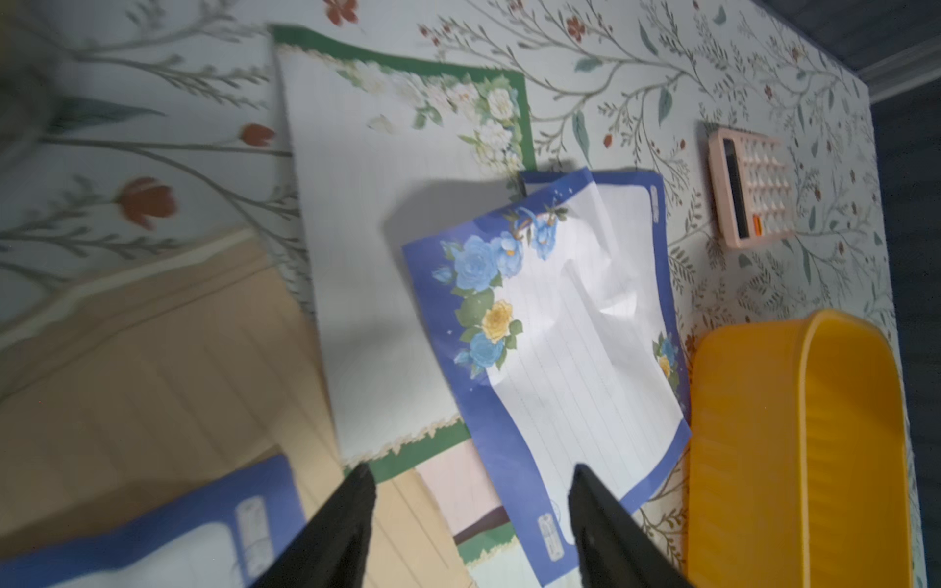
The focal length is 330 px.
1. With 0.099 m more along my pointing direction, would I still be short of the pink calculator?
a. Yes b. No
a.
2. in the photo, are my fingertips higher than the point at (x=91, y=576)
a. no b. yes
b.
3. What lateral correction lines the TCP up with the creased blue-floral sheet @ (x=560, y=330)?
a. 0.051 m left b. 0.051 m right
b.
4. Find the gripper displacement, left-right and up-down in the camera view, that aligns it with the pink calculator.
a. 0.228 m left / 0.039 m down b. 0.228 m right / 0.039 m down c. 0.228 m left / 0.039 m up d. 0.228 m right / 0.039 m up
d.
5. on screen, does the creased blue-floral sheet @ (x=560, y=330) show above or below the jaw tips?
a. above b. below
a.
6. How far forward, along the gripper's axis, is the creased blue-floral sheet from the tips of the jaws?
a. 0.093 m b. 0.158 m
a.
